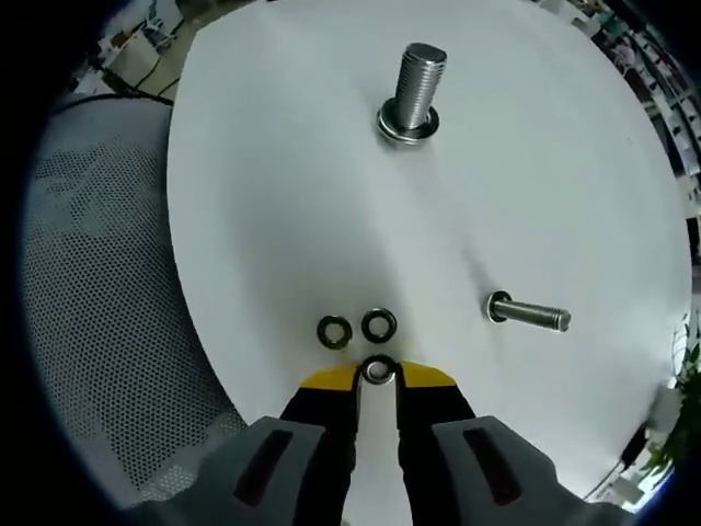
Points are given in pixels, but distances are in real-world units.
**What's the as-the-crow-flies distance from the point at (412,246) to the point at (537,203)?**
Approximately 4.1in.

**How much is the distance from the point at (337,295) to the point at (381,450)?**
Straight line: 4.5in.

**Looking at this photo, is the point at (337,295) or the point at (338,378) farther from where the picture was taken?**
The point at (337,295) is farther.

